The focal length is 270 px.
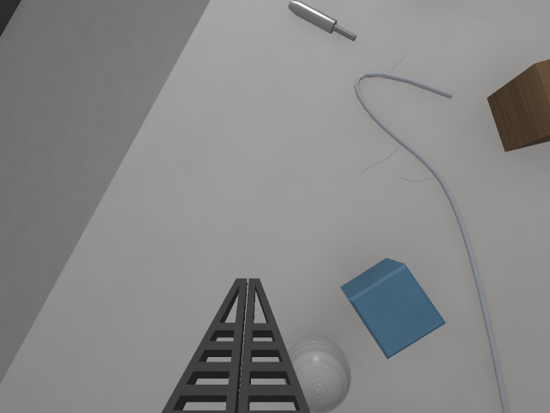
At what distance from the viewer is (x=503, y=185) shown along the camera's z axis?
0.596 ft

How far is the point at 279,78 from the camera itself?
20.4 cm

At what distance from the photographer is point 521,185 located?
0.181 metres

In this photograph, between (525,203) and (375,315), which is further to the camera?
(525,203)

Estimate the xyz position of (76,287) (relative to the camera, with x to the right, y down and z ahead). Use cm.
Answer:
(-14.8, 6.1, 20.5)

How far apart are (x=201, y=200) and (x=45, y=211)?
129.6 centimetres

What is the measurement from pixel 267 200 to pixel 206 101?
0.090 m

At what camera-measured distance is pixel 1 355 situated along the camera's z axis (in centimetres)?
110.1

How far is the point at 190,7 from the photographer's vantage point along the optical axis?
45.44 inches

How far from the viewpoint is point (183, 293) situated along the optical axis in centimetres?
19.7

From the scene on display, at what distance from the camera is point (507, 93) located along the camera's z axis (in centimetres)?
17.1

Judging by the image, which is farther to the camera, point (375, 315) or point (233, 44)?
point (233, 44)

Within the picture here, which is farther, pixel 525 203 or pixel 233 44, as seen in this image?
pixel 233 44

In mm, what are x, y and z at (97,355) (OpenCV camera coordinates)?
(-129, 108, 199)

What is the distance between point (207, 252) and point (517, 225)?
0.684 feet

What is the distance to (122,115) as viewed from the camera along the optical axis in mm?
1141

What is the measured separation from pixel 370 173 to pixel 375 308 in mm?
90
